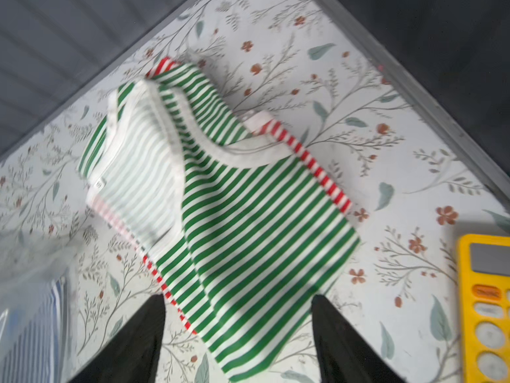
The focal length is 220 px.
**Question:** I need the distance from the fingertips to the yellow calculator at (500, 272). (Unit: centimeters) Answer in a sentence.
**Answer:** The fingertips are 21.5 cm from the yellow calculator at (500, 272).

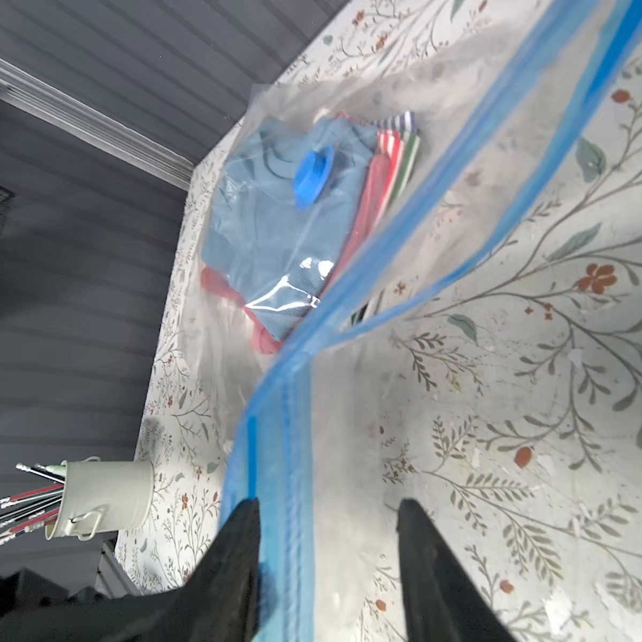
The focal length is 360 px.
**Question:** I need the distance from the fingertips to the matt blue plastic cap at (316, 166). (Unit: centimeters) Answer in a sentence.
**Answer:** The fingertips are 25.0 cm from the matt blue plastic cap at (316, 166).

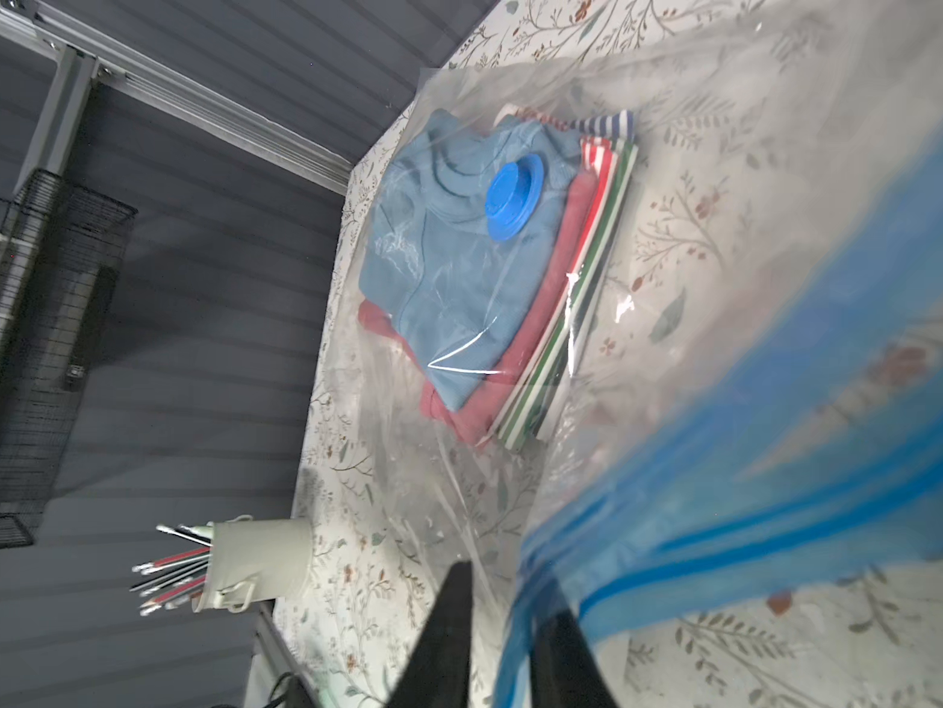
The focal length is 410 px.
**Question:** I need the distance from the fingertips to the matt blue plastic cap at (515, 191). (Unit: centimeters) Answer in a sentence.
**Answer:** The fingertips are 19.6 cm from the matt blue plastic cap at (515, 191).

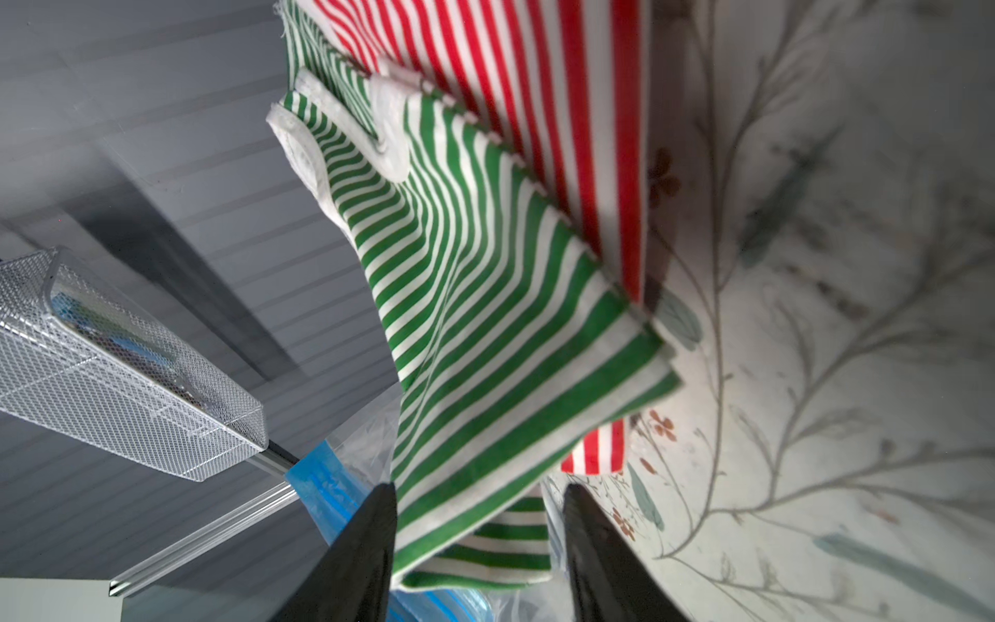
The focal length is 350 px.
**Question:** I need the distance from the fingertips to the red-striped garment at (544, 66). (Unit: centimeters) Answer in a sentence.
**Answer:** The fingertips are 10.1 cm from the red-striped garment at (544, 66).

